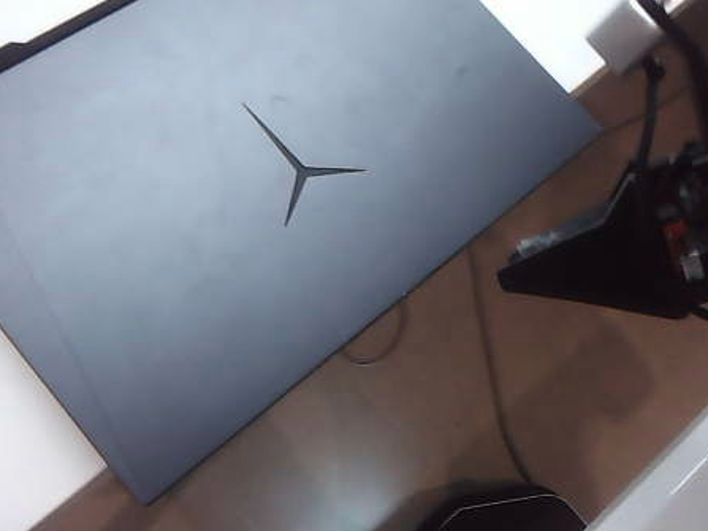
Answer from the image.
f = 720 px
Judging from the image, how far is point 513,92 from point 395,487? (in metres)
0.812 m.
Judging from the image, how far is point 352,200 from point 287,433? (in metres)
0.787 m.
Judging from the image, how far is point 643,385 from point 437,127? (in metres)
0.962 m.
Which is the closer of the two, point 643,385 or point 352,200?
Point 352,200.
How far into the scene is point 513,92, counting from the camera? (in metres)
0.470 m.
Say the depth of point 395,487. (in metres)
1.134 m.
